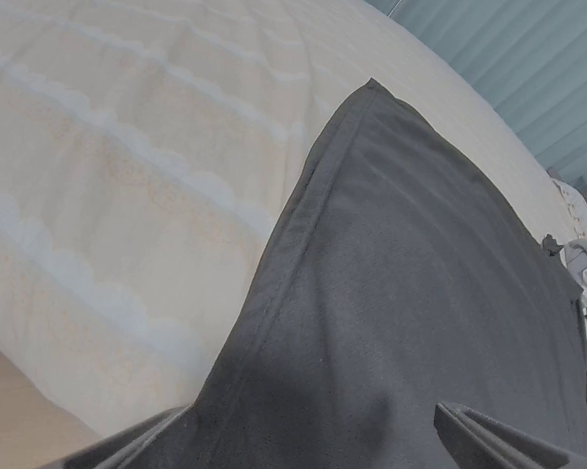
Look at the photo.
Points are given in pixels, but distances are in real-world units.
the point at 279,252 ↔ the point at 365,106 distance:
20 centimeters
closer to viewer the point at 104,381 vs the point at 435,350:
The point at 104,381
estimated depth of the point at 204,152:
15 centimeters
